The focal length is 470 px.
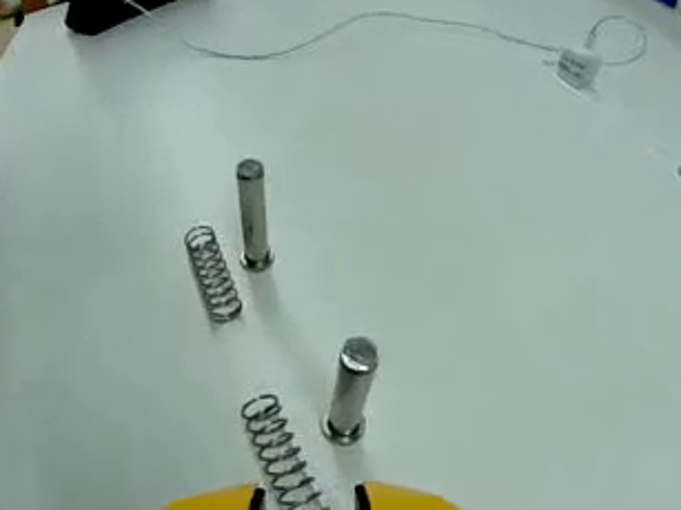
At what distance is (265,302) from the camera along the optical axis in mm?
215

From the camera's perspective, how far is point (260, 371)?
0.190 metres

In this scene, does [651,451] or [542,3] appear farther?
[542,3]

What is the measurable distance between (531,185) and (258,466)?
0.800ft

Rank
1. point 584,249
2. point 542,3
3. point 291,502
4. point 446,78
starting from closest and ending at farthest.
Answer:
point 291,502 → point 584,249 → point 446,78 → point 542,3

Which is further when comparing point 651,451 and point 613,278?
point 613,278

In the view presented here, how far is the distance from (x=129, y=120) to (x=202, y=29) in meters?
0.203

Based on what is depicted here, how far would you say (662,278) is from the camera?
0.809ft

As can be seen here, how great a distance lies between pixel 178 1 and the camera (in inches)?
21.55

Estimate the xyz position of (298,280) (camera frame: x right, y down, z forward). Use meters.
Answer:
(-0.020, 0.012, 0.225)

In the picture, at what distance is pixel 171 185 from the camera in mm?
270

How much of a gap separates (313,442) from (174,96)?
0.295 m

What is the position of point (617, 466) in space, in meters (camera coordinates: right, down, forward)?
(0.124, 0.092, 0.165)

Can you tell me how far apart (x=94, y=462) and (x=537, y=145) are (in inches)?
13.75

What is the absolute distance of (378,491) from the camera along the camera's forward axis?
0.336ft

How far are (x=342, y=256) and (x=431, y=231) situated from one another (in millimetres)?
54

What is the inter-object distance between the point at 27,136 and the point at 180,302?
0.234m

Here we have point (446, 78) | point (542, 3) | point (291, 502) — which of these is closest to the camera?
point (291, 502)

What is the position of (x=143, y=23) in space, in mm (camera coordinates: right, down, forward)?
(-236, -285, 484)

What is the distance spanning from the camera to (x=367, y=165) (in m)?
0.294

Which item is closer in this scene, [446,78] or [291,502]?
[291,502]

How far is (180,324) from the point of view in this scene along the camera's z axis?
0.202 metres

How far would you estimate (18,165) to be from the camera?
280 mm
